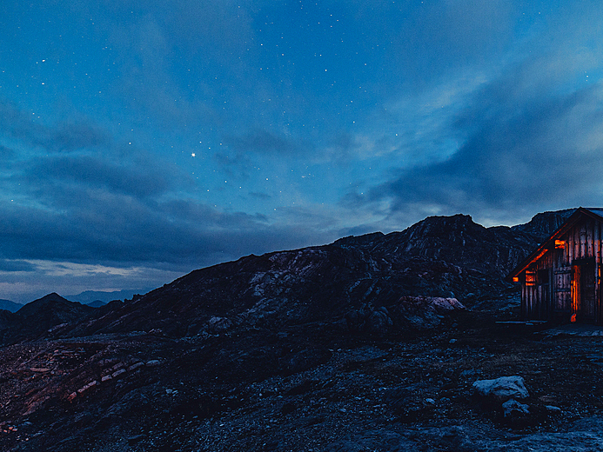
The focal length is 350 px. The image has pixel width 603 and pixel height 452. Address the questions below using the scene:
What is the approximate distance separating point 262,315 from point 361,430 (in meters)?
24.1

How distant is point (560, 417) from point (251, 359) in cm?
1300

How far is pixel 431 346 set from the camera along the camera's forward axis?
15658mm

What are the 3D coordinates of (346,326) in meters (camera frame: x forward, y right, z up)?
(21.09, 2.91, -6.39)

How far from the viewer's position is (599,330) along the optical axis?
42.9ft

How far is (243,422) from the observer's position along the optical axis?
1019cm

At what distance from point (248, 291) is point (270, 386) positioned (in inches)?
875

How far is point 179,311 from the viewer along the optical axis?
3231 centimetres

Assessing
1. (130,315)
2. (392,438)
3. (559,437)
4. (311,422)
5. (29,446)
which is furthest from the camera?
(130,315)

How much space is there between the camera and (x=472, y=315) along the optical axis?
22.7 meters

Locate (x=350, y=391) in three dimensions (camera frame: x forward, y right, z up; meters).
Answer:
(10.75, 1.61, -5.41)

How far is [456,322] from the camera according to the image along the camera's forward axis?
20.7 meters

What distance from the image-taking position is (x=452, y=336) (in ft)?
56.2

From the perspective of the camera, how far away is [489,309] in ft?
80.0

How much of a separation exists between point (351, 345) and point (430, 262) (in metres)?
27.4

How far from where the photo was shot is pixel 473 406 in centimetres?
762

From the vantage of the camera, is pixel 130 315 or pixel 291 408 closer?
pixel 291 408

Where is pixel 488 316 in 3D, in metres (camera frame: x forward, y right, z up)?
(21.70, 12.57, -6.19)

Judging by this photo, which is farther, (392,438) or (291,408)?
(291,408)

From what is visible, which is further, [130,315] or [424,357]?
[130,315]

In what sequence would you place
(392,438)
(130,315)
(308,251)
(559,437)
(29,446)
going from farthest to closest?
(308,251), (130,315), (29,446), (392,438), (559,437)

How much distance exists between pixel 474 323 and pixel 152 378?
57.7 ft

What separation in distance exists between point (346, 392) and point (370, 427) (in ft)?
10.2
